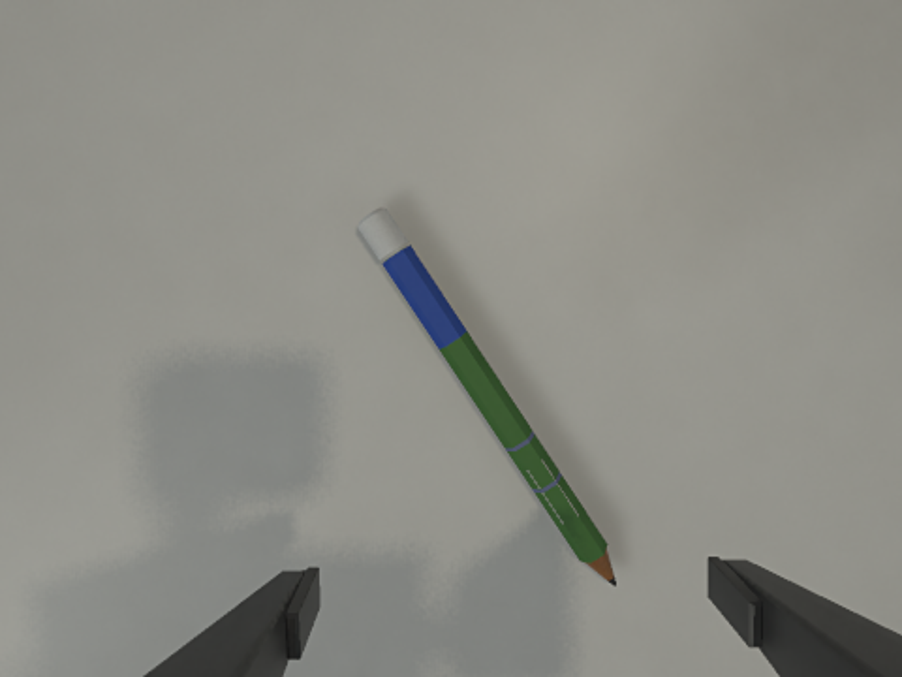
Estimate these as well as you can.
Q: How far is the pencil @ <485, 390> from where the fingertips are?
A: The pencil @ <485, 390> is 7.0 cm away.
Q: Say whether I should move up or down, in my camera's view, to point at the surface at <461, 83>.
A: Up, toward the surface at <461, 83>.
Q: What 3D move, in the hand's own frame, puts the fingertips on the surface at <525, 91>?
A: About 1.0 cm to the right, 10.1 cm up and 7.4 cm forward.
